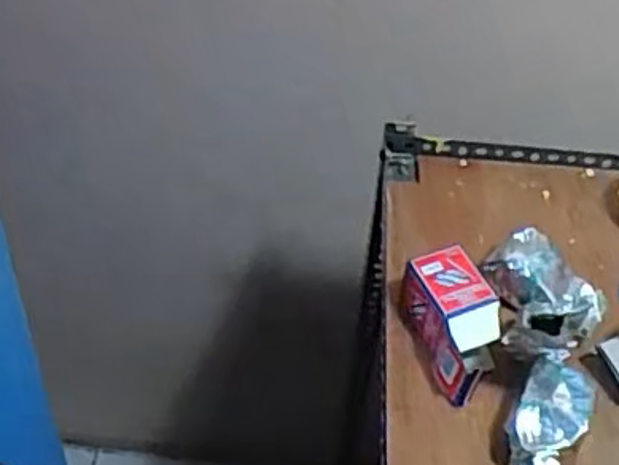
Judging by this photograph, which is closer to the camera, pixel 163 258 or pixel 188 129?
pixel 188 129

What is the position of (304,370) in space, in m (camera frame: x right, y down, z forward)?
(-0.008, 0.232, 1.533)

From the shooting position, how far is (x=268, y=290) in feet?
4.748

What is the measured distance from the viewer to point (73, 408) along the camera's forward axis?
163.8cm

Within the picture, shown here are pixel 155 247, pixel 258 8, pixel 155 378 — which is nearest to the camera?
pixel 258 8

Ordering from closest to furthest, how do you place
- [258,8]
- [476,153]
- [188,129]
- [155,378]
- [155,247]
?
[476,153] → [258,8] → [188,129] → [155,247] → [155,378]

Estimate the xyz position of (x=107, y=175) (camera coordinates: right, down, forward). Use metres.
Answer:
(-0.295, -0.083, 1.347)

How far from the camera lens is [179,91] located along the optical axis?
1243 millimetres

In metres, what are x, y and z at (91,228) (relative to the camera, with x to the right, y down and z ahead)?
(-0.333, -0.006, 1.413)

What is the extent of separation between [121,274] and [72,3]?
0.478 m

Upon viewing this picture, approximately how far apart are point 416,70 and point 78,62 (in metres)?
0.445

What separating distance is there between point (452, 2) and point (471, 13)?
33 mm

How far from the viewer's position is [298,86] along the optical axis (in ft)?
4.015

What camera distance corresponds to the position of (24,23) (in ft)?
3.869

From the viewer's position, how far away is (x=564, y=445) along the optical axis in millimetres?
670

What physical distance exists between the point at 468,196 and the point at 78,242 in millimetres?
746

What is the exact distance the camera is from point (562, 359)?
0.706 meters

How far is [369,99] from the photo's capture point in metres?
1.234

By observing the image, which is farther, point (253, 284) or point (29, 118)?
point (253, 284)

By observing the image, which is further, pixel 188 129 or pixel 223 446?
pixel 223 446

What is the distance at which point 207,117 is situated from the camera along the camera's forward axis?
4.145 ft

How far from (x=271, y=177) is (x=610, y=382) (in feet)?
2.266

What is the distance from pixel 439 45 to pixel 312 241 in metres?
0.367
